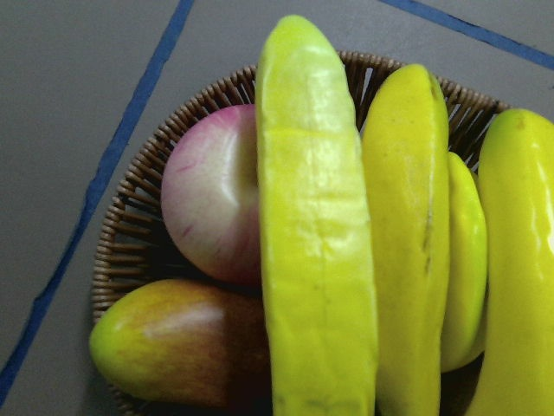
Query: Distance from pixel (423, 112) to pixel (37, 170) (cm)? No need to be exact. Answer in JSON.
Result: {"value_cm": 21}
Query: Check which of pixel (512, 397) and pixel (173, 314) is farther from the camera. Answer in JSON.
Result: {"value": "pixel (173, 314)"}
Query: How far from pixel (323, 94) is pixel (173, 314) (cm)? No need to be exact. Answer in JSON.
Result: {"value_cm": 10}
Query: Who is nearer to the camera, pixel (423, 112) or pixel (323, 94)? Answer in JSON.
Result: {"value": "pixel (323, 94)"}
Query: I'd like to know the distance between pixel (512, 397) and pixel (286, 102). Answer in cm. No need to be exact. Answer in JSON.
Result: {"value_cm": 12}
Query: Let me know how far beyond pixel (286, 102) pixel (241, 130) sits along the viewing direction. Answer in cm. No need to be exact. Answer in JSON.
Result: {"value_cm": 4}
